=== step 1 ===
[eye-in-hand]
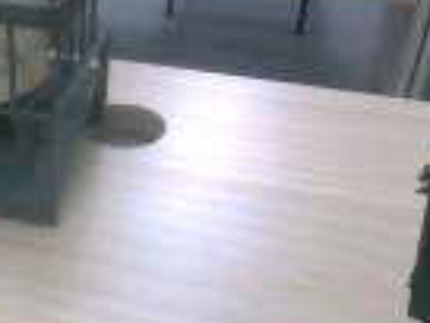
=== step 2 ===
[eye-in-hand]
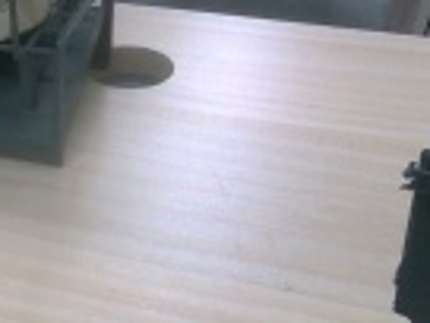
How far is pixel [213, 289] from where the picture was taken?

Approx. 24.9 centimetres

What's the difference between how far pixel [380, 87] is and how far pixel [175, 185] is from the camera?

Approx. 8.8 centimetres

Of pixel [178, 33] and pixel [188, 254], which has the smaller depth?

Pixel [188, 254]

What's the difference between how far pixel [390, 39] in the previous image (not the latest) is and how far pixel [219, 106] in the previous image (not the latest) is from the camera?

Approx. 136.1 centimetres

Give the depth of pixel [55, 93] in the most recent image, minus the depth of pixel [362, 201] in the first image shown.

-6.9 centimetres

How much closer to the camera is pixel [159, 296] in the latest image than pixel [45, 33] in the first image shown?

4.9 centimetres

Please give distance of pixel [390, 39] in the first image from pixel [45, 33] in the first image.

Approx. 158.5 centimetres

